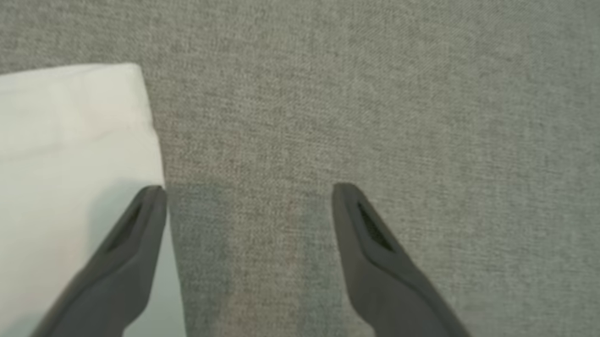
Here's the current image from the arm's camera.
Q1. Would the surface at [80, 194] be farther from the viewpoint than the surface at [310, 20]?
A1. No.

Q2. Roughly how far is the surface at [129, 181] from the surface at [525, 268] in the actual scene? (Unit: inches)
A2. 5.3

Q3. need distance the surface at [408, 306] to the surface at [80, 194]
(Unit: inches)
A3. 3.1

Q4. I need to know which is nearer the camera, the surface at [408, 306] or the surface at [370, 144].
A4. surface at [408, 306]

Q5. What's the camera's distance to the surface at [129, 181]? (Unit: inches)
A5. 4.2

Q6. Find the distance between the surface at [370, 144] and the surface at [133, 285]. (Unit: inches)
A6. 3.4

